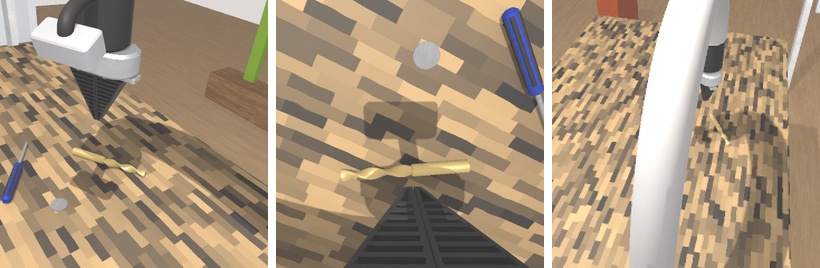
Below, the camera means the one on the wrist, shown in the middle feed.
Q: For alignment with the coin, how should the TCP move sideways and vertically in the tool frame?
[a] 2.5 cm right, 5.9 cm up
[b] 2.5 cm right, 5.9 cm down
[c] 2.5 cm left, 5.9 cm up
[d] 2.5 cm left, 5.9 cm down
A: [a] 2.5 cm right, 5.9 cm up
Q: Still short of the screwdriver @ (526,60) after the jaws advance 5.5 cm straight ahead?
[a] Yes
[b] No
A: [a] Yes
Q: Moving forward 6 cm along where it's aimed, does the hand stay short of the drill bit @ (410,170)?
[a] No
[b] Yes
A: [b] Yes
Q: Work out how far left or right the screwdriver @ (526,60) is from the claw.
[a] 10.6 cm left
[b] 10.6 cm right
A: [b] 10.6 cm right
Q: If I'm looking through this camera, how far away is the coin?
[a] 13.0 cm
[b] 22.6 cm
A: [b] 22.6 cm
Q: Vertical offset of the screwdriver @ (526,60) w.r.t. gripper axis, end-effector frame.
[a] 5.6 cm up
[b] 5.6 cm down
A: [a] 5.6 cm up
